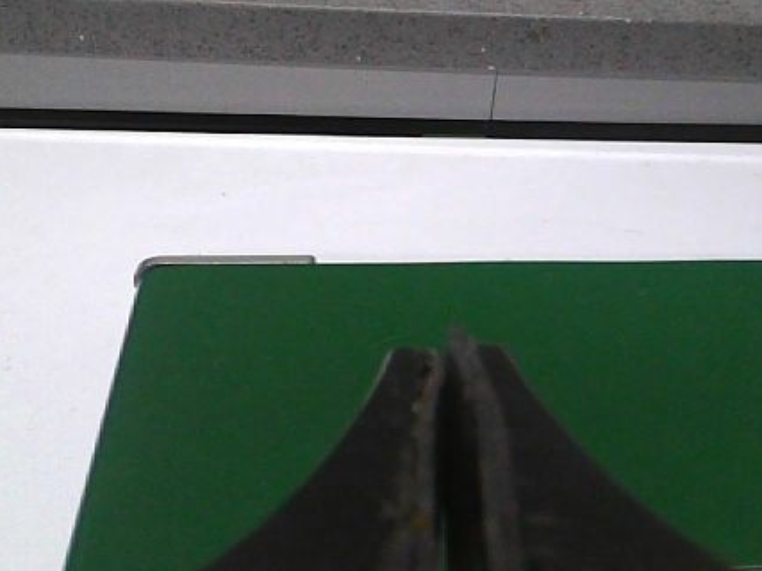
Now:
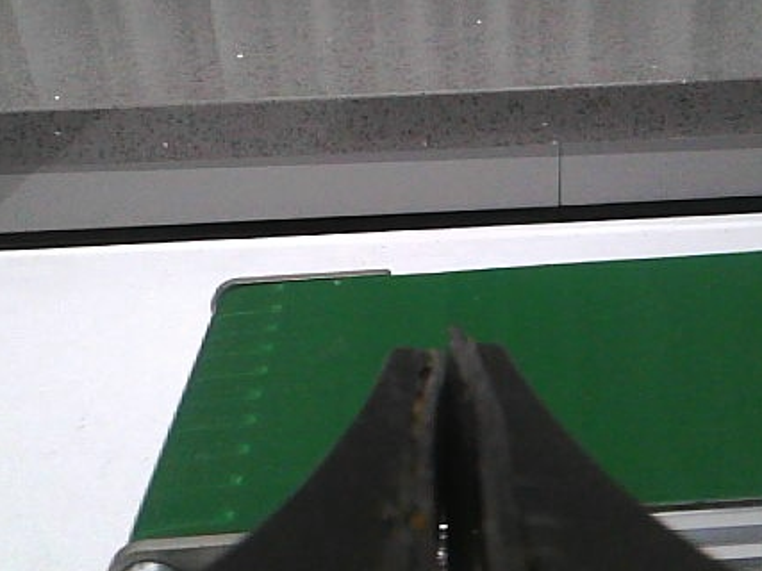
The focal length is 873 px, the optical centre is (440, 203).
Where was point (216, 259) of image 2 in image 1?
[134, 161]
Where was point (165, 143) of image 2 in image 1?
[80, 36]
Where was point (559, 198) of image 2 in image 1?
[490, 114]
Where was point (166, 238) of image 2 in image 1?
[85, 124]
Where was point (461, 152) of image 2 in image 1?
[396, 67]
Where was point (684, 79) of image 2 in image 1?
[628, 17]
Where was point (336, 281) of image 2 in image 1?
[262, 263]
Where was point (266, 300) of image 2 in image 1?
[193, 286]
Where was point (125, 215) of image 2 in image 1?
[40, 99]
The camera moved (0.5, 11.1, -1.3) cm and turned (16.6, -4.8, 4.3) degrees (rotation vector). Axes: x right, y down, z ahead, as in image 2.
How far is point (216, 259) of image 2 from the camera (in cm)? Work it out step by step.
Match in image 1: (134, 161)
Lens distortion: small
Without the rotation = (134, 161) rotated by (-16.6, 4.8, -4.3) degrees = (213, 437)
Disparity in y = 437 - 259 = 178 px
Pixels from centre = 437 - 203 = 234 px
Depth = (focal length × move down - pixels from centre × move ahead) / disparity = (873 × 11.1 - 234 × (-1.3)) / 178 = (9690.3 - (-304.2)) / 178 = 9994.5 / 178 = 56.1 cm
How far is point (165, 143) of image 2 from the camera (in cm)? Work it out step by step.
Match in image 1: (80, 36)
Lens distortion: small
Without the rotation = (80, 36) rotated by (-16.6, 4.8, -4.3) degrees = (164, 316)
Disparity in y = 316 - 143 = 173 px
Pixels from centre = 316 - 203 = 113 px
Depth = (focal length × move down - pixels from centre × move ahead) / disparity = (873 × 11.1 - 113 × (-1.3)) / 173 = (9690.3 - (-146.9)) / 173 = 9837.2 / 173 = 56.9 cm
